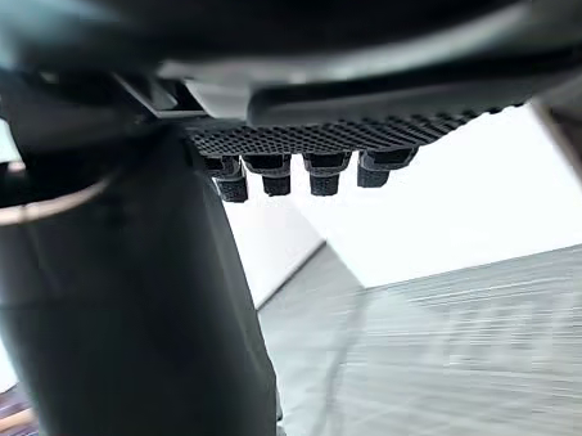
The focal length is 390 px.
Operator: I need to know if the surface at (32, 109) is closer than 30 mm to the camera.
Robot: No
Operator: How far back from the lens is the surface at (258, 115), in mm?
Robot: Looks like 75 mm.
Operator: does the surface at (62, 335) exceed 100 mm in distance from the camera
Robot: No
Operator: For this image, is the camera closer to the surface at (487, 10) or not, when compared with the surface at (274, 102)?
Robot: Yes
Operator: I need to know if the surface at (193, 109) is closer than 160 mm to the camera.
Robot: Yes
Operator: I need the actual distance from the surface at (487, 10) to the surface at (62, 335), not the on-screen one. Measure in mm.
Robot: About 68 mm.
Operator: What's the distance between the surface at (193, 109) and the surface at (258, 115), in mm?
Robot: ~12 mm
